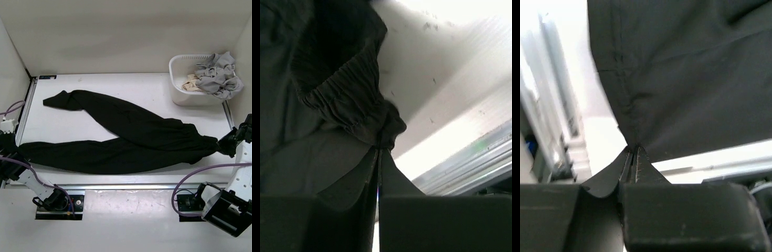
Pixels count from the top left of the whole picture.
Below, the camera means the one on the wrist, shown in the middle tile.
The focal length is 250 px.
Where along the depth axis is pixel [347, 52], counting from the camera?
0.25 meters from the camera.
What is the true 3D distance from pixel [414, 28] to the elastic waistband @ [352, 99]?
Approximately 0.10 meters.
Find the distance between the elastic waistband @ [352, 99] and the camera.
I'd say 0.20 meters.
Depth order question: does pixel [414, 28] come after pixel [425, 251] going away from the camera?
yes
